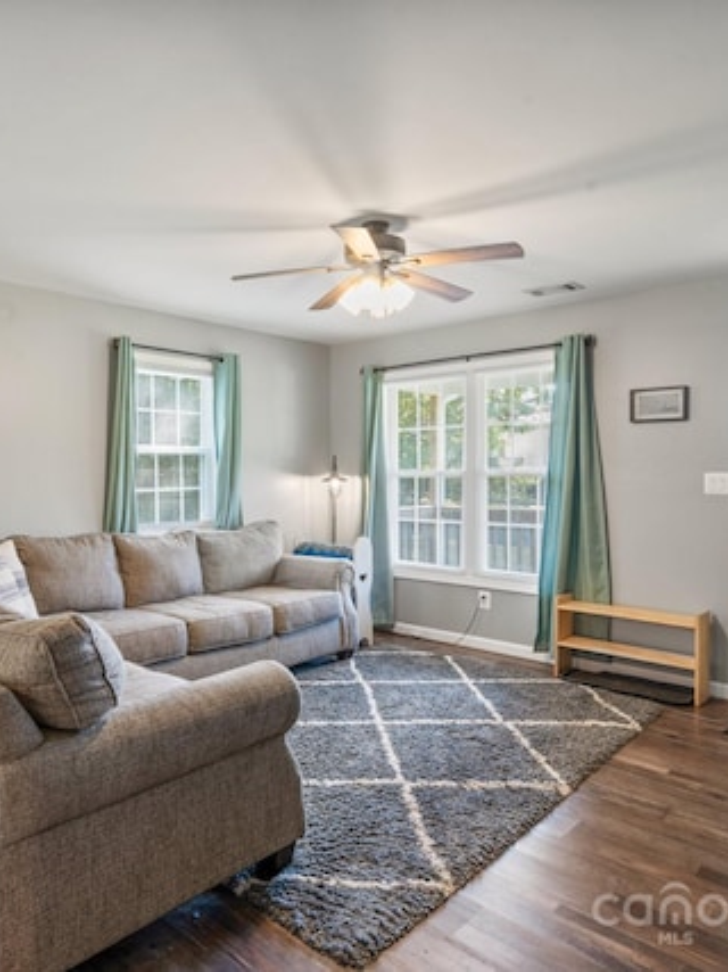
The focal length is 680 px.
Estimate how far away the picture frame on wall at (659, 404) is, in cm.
407.0
